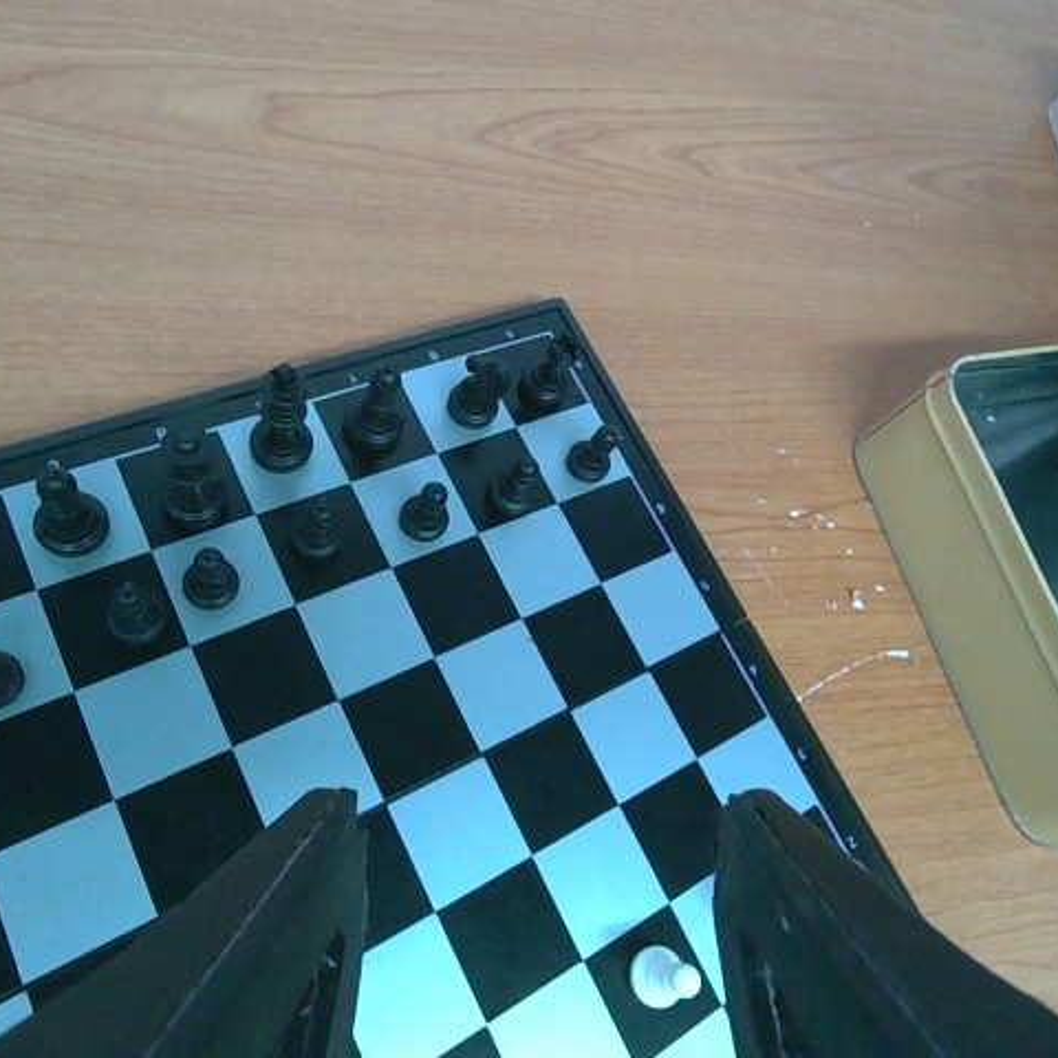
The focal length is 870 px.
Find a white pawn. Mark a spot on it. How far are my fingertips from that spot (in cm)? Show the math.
Where the fingertips would meet: at (543, 846), depth ≈ 9.5 cm
White pawn: at (662, 975), depth ≈ 24.1 cm
Ahead = object depth - fingertip depth = 24.1 - 9.5 = 14.6 cm
Right of the fingertips ≈ 3.6 cm
Down from the fingertips ≈ 9.0 cm
Distance = √(ahead² + right² + down²) = √(14.6² + 3.6² + 9.0²) = 17.5 cm
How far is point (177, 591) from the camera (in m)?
0.248
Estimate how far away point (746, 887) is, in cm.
8.5
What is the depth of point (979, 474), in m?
0.310
